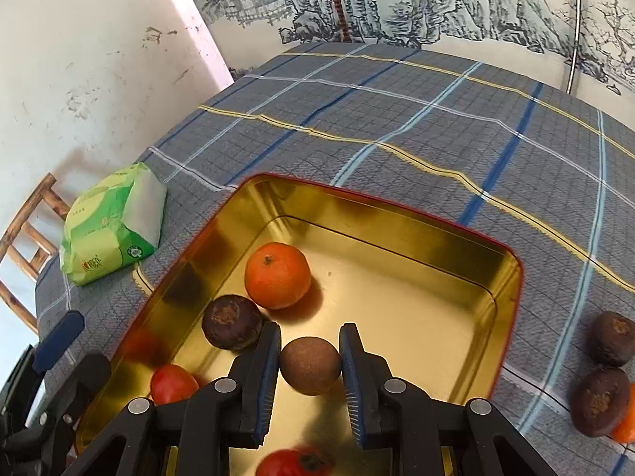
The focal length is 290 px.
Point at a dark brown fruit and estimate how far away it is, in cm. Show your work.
Location: (232, 322)
Opposite edges: (220, 349), (243, 296)
Apparent size = sqrt((243 - 220)^2 + (349 - 296)^2) = 58 px
Actual size: about 3.5 cm
Depth = focal length * actual size / apparent size = 290 * 3.5 / 58 = 17.5 cm
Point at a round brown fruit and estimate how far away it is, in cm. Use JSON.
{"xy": [309, 365], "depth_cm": 10.0}
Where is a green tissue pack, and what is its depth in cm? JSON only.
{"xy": [113, 229], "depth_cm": 21.6}
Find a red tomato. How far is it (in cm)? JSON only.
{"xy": [293, 473], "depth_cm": 10.4}
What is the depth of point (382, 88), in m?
0.308
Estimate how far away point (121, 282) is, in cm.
21.0
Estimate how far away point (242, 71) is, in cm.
79.9
